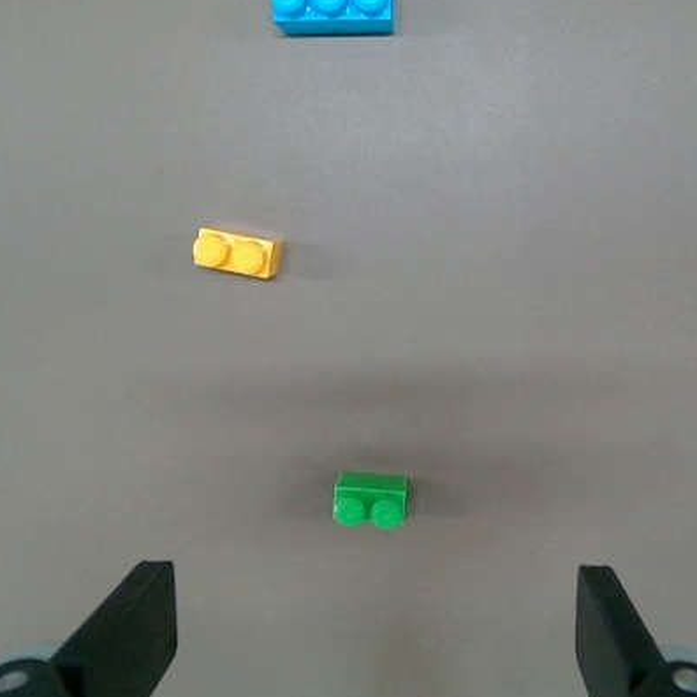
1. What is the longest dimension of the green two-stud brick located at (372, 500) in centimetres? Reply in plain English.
6.4 cm, roughly.
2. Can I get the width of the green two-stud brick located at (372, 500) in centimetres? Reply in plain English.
I'd estimate 4.4 cm.
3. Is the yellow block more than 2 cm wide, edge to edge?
Yes
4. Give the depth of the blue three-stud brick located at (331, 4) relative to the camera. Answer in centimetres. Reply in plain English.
52.5 cm.
